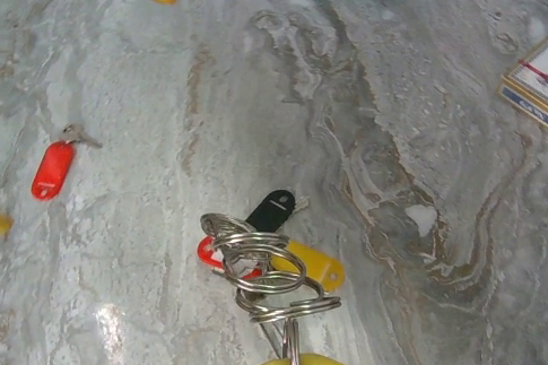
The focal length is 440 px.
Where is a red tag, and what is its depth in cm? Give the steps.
Pixel: (59, 155)
Endpoints: (39, 199), (66, 142)
Size in the image = √((66 - 39)² + (199 - 142)²) = 63 px
True size ≈ 4.8 cm
Distance = focal length × true size / size in the image = 440 × 4.8 / 63 = 33.5 cm
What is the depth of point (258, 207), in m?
0.29
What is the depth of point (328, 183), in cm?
29.9
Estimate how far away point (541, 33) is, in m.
0.33
